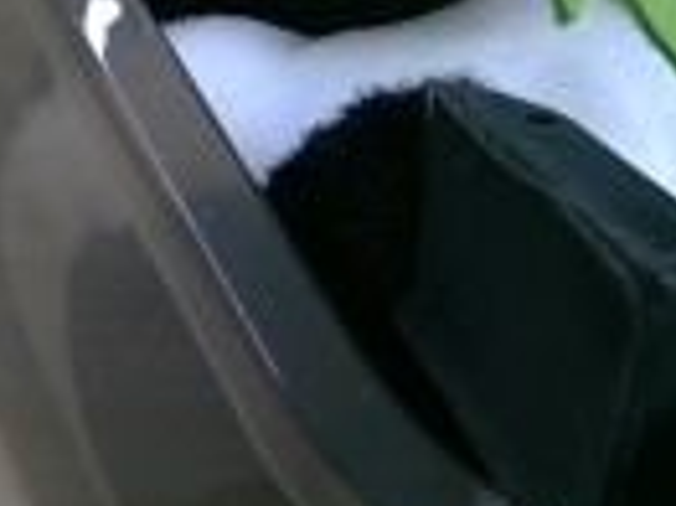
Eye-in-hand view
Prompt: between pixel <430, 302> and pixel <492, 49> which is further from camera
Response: pixel <492, 49>

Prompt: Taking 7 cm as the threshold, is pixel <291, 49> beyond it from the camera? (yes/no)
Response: yes

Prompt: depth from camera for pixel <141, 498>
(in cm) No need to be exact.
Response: about 18 cm

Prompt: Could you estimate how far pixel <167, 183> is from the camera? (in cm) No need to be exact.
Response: about 11 cm

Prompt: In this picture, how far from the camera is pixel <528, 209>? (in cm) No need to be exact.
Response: about 9 cm

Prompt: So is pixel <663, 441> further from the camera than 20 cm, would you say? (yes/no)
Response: no

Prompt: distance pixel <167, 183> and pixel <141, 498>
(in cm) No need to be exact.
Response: about 8 cm

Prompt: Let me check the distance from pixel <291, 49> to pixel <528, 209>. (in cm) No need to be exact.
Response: about 7 cm

